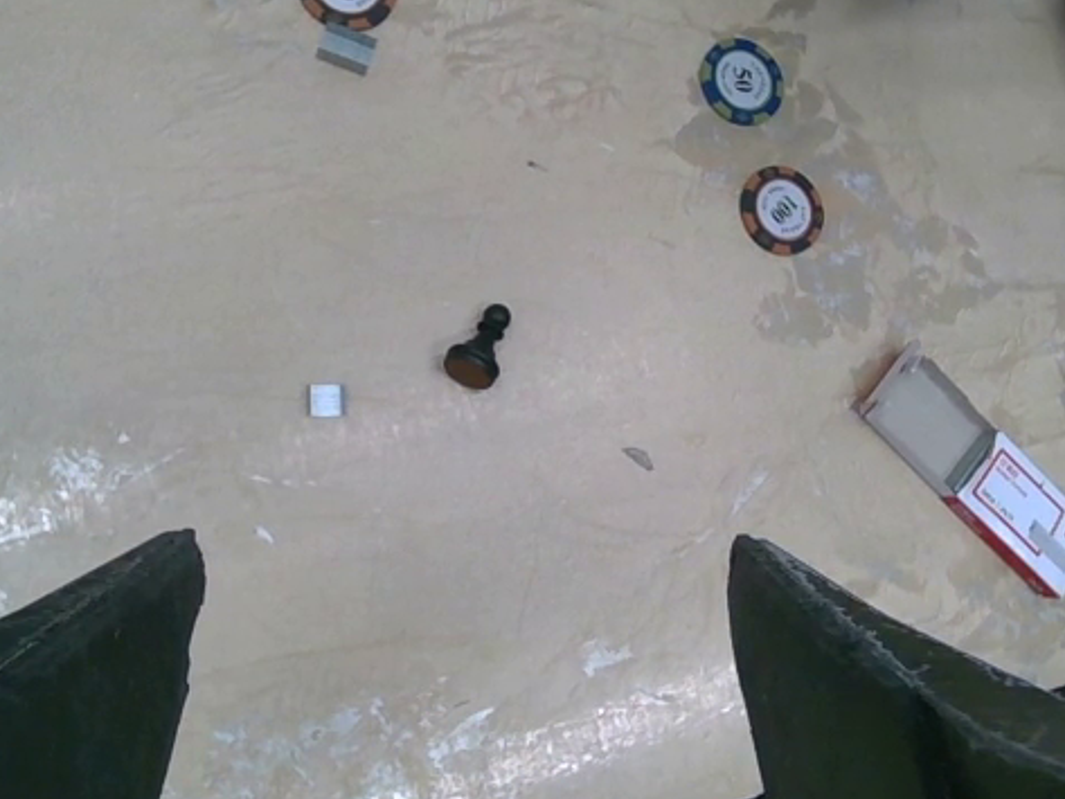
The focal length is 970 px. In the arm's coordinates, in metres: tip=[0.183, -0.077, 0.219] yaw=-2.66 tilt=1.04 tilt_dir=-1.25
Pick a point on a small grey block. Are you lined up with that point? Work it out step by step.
Small grey block: at (345, 48)
Spot straight below the gripper: (336, 561)
Error right in the picture ≈ -0.005 m
Error up in the picture ≈ 0.196 m
Picture right, in the arm's axes = (cos(yaw), sin(yaw)) = (cos(-2.66), sin(-2.66)) = (-0.886, -0.463)
Picture up, in the arm's axes = (-sin(yaw), cos(yaw)) = (0.463, -0.886)
Move = error right × picture right + error up × picture up = -0.005 × (-0.886, -0.463) + 0.196 × (0.463, -0.886) = (0.095, -0.171) m
Goal = tip + move = (0.183, -0.077) + (0.095, -0.171) = (0.278, -0.248) m
Length of the move = √(0.095² + (-0.171)²) = 0.196 m
Lined up (within 0.02 m)? 0.196 ≥ 0.02, so no
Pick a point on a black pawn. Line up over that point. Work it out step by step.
Black pawn: at (471, 365)
Spot straight below the gripper: (336, 561)
Error right in the picture ≈ 0.045 m
Error up in the picture ≈ 0.071 m
Picture right, in the arm's axes = (cos(yaw), sin(yaw)) = (cos(-2.66), sin(-2.66)) = (-0.886, -0.463)
Picture up, in the arm's axes = (-sin(yaw), cos(yaw)) = (0.463, -0.886)
Move = error right × picture right + error up × picture up = 0.045 × (-0.886, -0.463) + 0.071 × (0.463, -0.886) = (-0.007, -0.084) m
Goal = tip + move = (0.183, -0.077) + (-0.007, -0.084) = (0.176, -0.161) m
Length of the move = √((-0.007)² + (-0.084)²) = 0.084 m
Lined up already (within 0.02 m)? 0.084 ≥ 0.02, so no
